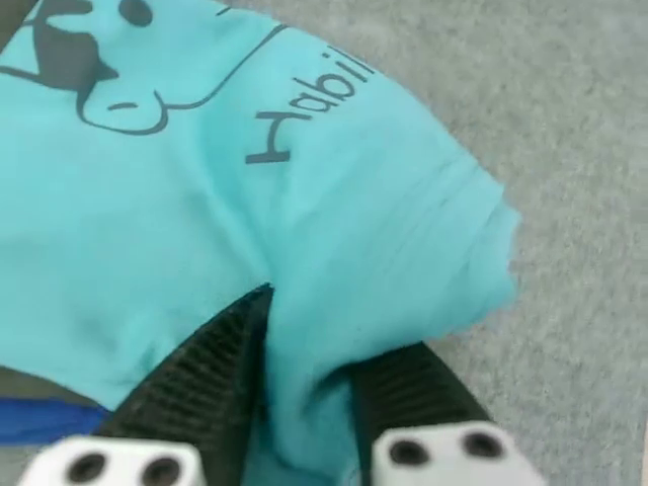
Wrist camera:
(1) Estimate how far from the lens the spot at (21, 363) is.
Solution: 140 mm
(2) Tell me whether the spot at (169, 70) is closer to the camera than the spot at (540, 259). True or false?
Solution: true
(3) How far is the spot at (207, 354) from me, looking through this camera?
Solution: 103 mm
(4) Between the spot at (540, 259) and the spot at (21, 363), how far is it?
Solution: 278 mm
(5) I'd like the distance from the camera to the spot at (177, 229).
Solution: 150 mm
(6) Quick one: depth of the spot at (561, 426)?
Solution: 296 mm
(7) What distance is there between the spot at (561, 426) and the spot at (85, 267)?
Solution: 296 mm
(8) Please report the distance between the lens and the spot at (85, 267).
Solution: 146 mm
